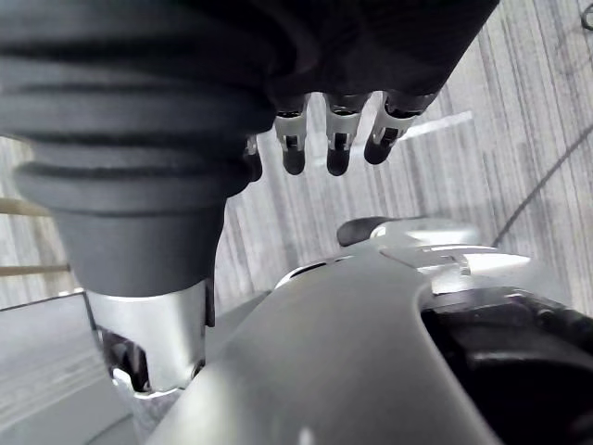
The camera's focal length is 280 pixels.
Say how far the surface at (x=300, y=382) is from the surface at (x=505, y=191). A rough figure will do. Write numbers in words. Sixty-two centimetres
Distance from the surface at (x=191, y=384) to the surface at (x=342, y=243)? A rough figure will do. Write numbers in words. Fifty-five centimetres
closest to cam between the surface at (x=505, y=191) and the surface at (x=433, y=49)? The surface at (x=433, y=49)
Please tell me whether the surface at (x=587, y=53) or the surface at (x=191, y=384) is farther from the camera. The surface at (x=587, y=53)
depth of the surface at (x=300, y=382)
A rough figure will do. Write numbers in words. Seven centimetres
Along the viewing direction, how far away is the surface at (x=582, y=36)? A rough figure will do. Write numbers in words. Forty-seven centimetres
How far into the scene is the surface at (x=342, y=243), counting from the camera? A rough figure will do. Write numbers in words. Sixty centimetres
